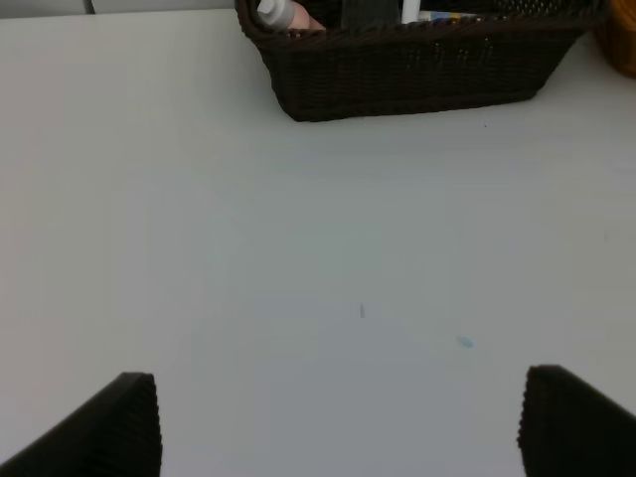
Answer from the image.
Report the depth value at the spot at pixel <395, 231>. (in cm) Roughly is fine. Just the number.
47
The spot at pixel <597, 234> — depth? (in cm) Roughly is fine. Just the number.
47
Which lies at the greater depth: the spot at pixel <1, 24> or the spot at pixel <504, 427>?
spot at pixel <1, 24>
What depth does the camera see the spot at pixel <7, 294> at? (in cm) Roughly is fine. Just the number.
43
